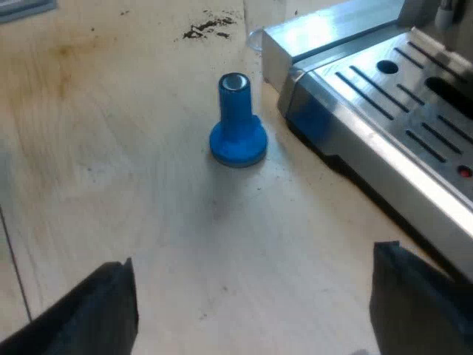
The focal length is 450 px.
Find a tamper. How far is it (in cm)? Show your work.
Location: (238, 129)
Opposite edges: (238, 72), (238, 167)
Span in the image = 167 − 72 = 95 px
True span ≈ 7.7 cm
Distance = focal length × true span ÷ span in the image = 450 × 7.7 ÷ 95 = 36.5 cm
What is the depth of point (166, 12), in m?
0.537
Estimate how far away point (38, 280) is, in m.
0.316
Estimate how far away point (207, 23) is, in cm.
52.3
